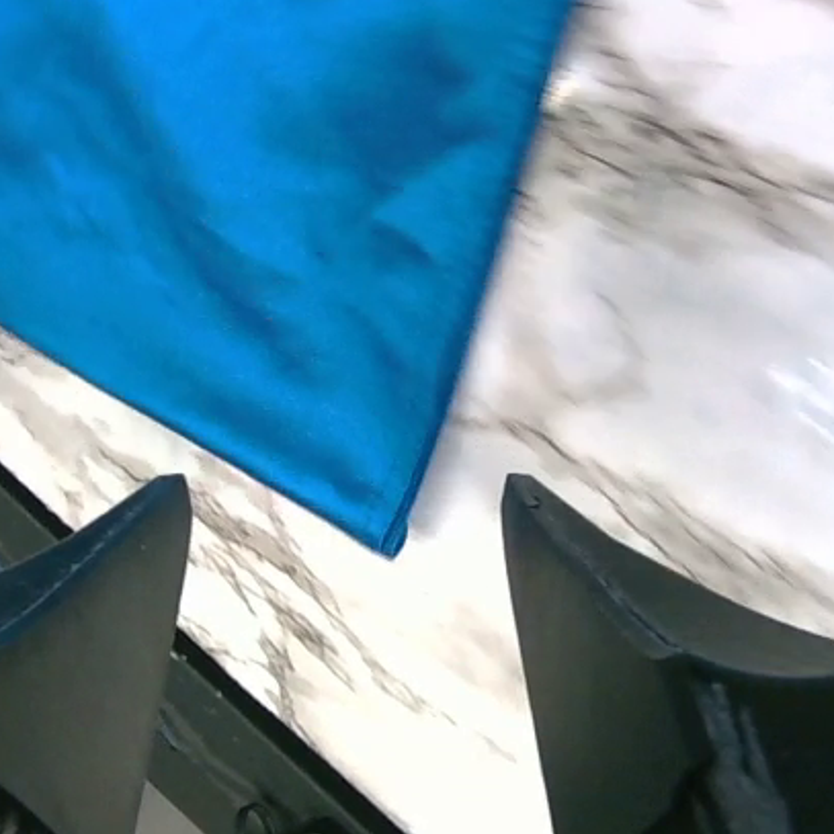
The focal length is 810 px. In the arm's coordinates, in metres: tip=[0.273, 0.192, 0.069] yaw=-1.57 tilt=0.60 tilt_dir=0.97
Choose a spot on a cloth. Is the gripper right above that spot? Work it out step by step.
Cloth: at (203, 136)
Spot straight below the gripper: (474, 355)
Error right in the image: about -0.073 m
Error up in the image: about 0.045 m
Image right, in the arm's axes = (cos(yaw), sin(yaw)) = (cos(-1.57), sin(-1.57)) = (0.001, -1.000)
Image up, in the arm's axes = (-sin(yaw), cos(yaw)) = (1.000, 0.001)
Move = error right * image right + error up * image up = -0.073 * (0.001, -1.000) + 0.045 * (1.000, 0.001) = (0.045, 0.073) m
Goal = tip + move = (0.273, 0.192) + (0.045, 0.073) = (0.318, 0.265) m
Distance to move = sqrt(0.045^2 + 0.073^2) = 0.086 m
Lined up (within 0.02 m)? 0.086 >= 0.02, so no
